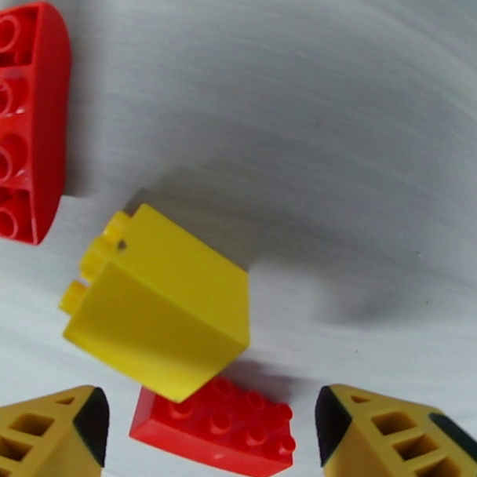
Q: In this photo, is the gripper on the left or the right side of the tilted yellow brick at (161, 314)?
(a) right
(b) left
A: a
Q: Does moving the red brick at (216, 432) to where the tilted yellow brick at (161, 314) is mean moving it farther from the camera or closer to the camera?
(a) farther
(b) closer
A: b
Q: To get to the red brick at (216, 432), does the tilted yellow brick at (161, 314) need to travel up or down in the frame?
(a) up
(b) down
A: b
